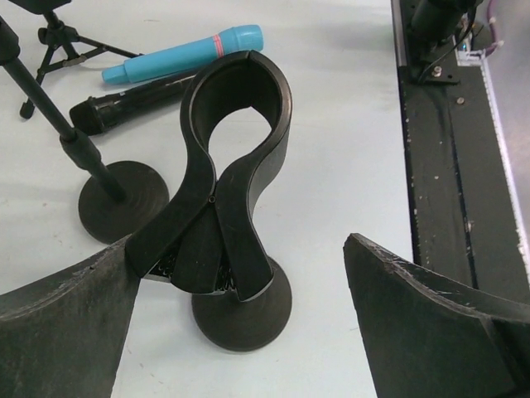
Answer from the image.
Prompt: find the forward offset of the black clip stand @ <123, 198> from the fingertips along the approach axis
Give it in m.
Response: 0.195 m

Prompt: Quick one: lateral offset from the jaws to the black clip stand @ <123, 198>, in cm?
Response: left by 14.6 cm

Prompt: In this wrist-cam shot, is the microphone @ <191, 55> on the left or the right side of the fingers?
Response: left

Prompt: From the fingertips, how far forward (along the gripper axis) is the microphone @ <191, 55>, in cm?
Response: 39.9 cm

